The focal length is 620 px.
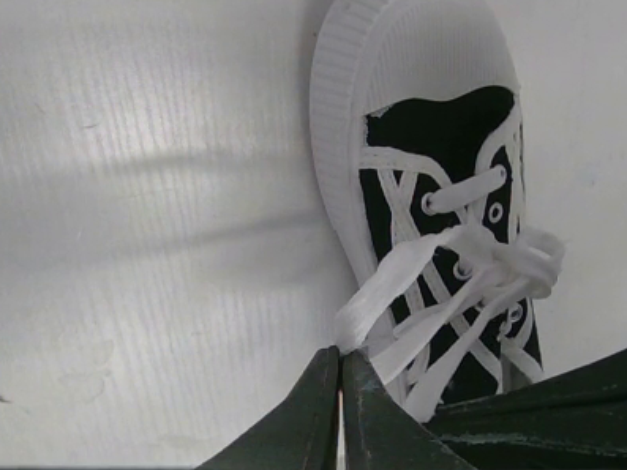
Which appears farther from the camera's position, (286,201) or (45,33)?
(286,201)

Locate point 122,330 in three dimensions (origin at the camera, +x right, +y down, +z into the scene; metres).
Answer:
(-0.074, 0.038, 0.244)

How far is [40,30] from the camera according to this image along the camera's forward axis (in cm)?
21.0

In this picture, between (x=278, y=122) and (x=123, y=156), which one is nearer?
(x=123, y=156)

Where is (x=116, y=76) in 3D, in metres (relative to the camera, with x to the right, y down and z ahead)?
(-0.068, -0.054, 0.223)

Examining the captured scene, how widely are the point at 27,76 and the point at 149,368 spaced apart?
117mm

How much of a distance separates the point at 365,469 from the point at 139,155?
181 millimetres

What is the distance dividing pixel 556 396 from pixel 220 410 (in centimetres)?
14.9

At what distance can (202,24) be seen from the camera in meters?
0.233

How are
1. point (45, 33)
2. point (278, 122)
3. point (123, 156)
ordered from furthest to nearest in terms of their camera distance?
point (278, 122)
point (123, 156)
point (45, 33)

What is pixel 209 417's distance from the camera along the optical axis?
0.271 meters

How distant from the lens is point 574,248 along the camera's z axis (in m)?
0.365

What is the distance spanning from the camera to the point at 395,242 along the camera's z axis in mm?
245

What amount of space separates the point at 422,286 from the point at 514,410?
65 millimetres

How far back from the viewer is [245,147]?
0.252 meters

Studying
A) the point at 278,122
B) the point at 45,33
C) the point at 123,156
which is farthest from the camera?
the point at 278,122

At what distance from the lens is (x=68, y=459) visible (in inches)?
9.62

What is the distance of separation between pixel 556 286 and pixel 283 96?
0.212m

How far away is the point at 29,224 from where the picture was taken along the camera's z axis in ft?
0.721

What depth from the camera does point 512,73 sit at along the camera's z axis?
0.863ft

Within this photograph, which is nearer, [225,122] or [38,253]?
[38,253]

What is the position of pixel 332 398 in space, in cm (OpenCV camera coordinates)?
(0.3, 2.9, 10.9)

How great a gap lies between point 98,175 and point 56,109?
2.6 cm
